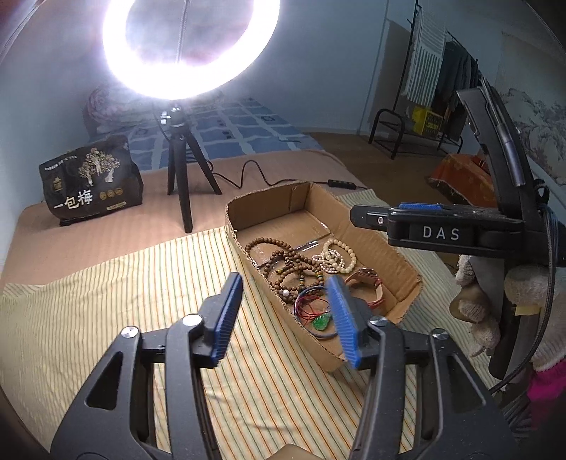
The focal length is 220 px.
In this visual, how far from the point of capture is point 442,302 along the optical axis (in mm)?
285

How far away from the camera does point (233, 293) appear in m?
0.10

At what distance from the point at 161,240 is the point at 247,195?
0.17 meters

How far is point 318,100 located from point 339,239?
1710mm

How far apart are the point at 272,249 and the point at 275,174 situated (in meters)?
0.24

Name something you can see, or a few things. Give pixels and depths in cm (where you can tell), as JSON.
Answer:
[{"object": "ring light", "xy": [191, 50]}, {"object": "striped cloth", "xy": [142, 283], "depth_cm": 25.5}, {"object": "cardboard box", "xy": [404, 264], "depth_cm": 26.7}]

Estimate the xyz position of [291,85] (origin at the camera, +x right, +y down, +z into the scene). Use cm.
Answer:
(6.5, -109.5, 149.7)

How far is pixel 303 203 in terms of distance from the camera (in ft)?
1.33

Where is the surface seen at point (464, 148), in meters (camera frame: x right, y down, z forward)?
(2.487, -1.022, 2.087)

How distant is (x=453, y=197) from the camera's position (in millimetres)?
1256

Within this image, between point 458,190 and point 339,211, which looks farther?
point 458,190

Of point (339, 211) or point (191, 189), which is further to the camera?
point (191, 189)

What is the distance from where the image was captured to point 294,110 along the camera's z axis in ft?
5.43

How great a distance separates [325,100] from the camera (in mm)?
1686

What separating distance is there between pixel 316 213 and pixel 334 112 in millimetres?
1770

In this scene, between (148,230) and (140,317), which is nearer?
(140,317)

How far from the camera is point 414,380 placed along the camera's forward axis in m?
0.19

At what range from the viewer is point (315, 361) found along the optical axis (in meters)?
0.21
